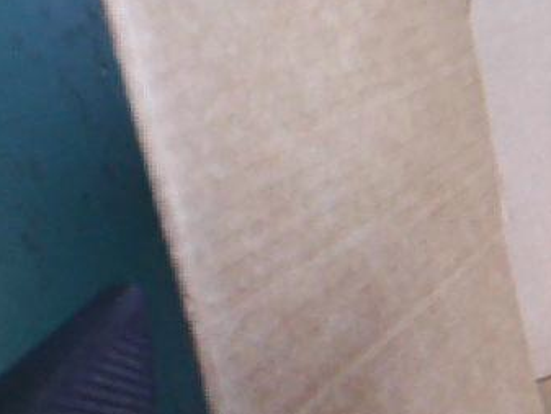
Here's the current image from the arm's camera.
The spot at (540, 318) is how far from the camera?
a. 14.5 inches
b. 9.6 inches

b

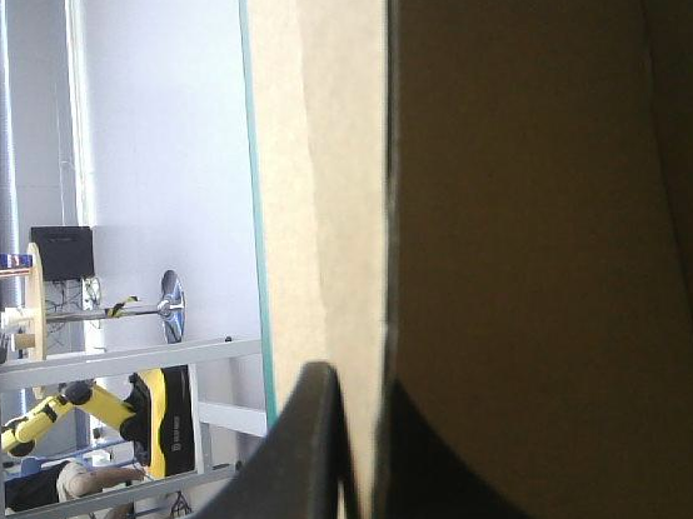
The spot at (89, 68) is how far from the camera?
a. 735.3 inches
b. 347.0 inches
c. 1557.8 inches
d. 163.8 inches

d

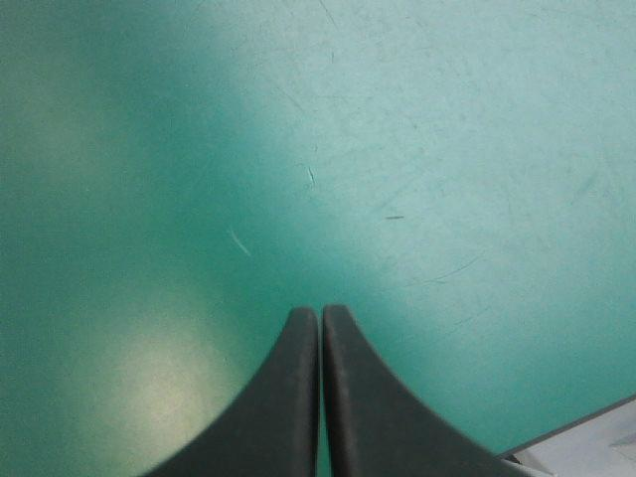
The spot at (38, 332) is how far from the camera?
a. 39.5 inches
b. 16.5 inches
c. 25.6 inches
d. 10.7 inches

d

